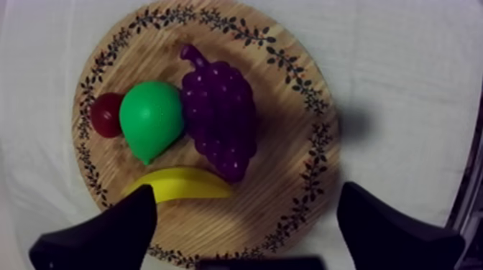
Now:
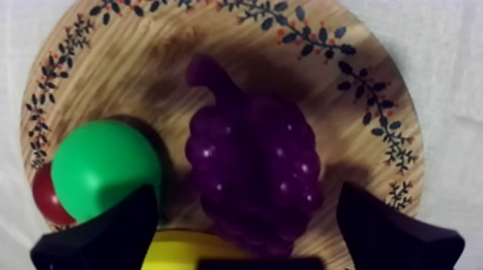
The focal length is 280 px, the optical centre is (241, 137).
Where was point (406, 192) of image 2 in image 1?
[326, 131]
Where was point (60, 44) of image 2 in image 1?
[109, 44]
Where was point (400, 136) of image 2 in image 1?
[313, 90]
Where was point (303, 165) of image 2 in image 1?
[237, 96]
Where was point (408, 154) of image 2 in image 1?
[321, 102]
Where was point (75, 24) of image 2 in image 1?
[119, 33]
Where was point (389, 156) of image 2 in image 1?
[307, 104]
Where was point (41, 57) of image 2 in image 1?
[95, 53]
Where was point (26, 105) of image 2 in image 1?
[81, 84]
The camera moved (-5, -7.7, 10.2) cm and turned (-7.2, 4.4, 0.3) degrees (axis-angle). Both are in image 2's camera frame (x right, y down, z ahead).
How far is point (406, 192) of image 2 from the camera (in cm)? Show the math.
In image 1: (326, 131)
Lens distortion: too large to triangulate
Depth: about 16.2 cm
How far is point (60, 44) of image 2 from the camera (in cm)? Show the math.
In image 1: (109, 44)
Lens distortion: too large to triangulate
Depth: about 15.8 cm
